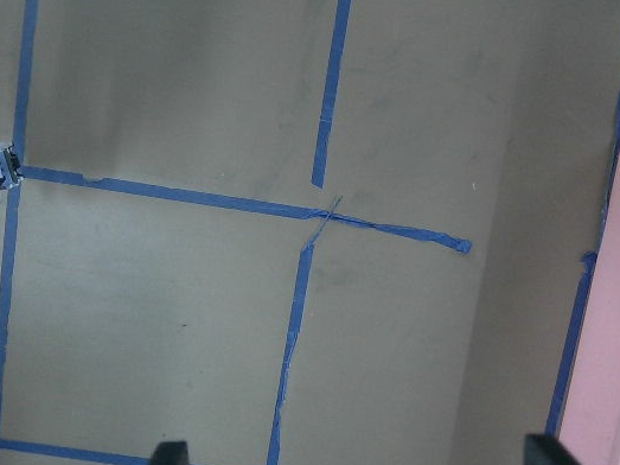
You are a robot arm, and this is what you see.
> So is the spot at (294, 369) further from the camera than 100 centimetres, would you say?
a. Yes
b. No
b
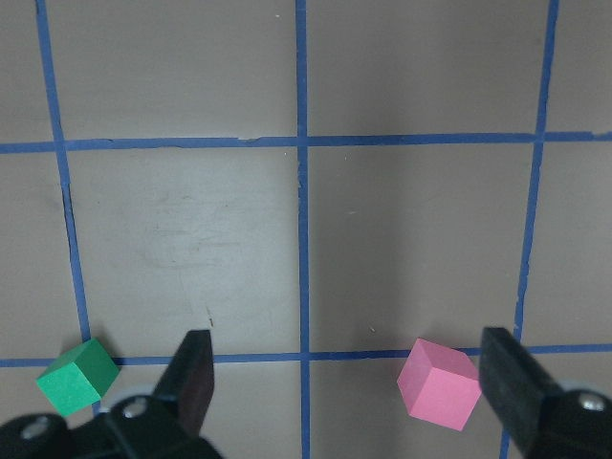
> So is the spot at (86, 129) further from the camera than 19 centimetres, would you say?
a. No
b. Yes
b
